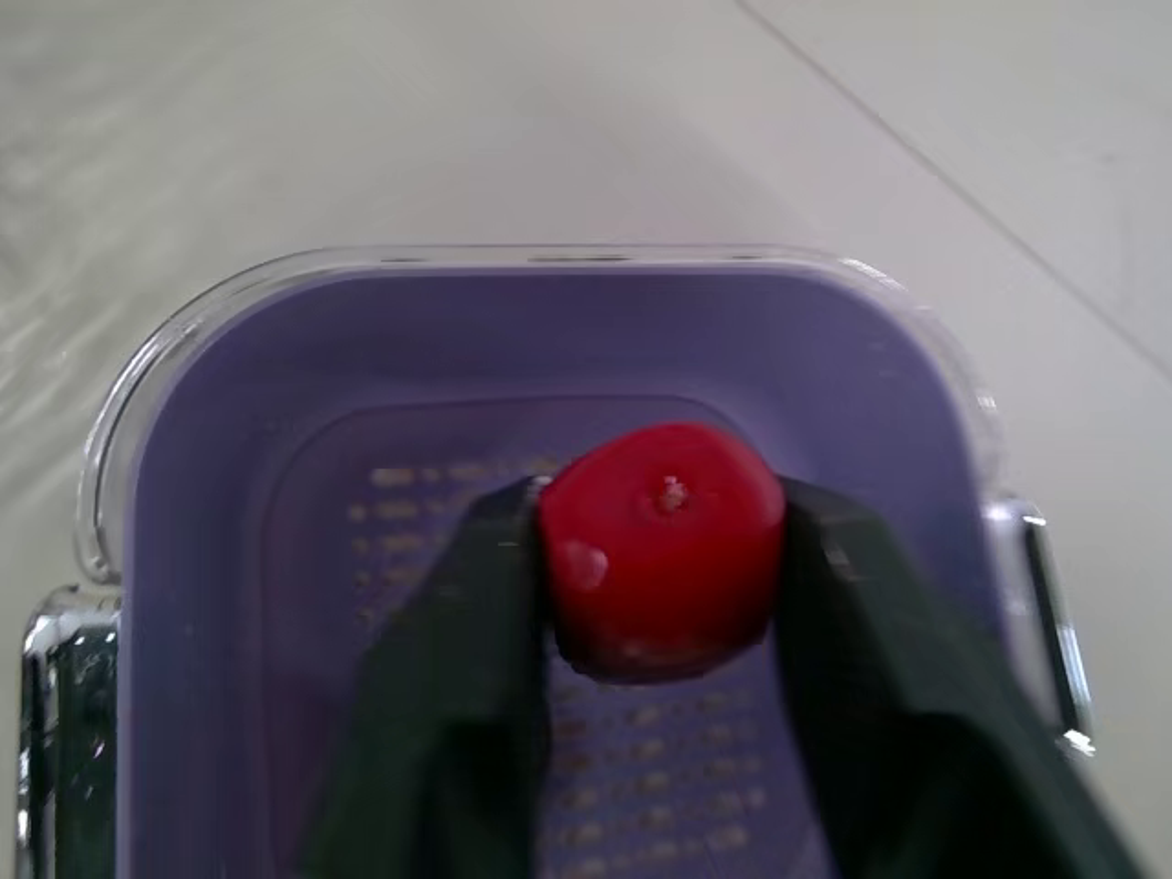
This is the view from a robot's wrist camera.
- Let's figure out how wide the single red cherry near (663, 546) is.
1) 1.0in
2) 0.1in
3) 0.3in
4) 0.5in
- 1
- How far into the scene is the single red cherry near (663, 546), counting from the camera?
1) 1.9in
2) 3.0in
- 2
